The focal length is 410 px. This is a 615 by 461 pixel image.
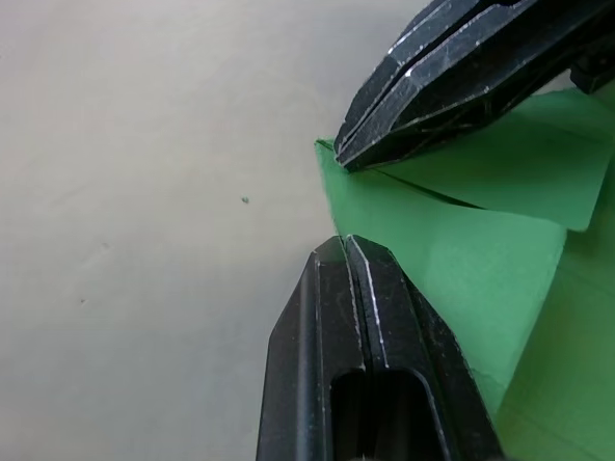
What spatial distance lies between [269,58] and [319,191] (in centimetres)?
5.2

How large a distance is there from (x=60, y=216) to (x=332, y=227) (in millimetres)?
70

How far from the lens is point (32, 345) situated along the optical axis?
90mm

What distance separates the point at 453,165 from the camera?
0.378 feet

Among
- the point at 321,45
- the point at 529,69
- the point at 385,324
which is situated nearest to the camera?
the point at 385,324

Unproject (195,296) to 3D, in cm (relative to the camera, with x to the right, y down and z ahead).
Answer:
(-2.6, 1.5, 9.6)

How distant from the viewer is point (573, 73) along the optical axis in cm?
10.4

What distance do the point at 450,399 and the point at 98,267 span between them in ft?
0.272

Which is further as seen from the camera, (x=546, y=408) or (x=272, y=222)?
(x=272, y=222)

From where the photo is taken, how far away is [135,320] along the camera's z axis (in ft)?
0.305

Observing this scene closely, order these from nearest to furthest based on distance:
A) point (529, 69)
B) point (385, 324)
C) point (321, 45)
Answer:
point (385, 324) → point (529, 69) → point (321, 45)

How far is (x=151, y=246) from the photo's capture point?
0.333 feet

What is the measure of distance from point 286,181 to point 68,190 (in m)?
0.058

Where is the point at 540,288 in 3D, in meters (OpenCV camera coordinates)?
(0.051, 0.013, 0.088)

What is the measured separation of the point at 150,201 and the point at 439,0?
87 millimetres

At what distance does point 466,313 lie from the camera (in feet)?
0.286

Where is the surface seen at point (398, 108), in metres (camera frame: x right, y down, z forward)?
(0.021, -0.029, 0.096)

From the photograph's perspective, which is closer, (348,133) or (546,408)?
(546,408)

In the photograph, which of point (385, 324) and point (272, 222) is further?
point (272, 222)

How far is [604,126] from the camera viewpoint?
0.114m

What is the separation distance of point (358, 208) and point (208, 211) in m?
0.039

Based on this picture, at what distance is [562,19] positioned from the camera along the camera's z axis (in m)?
0.082

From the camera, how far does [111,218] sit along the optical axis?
4.12 inches
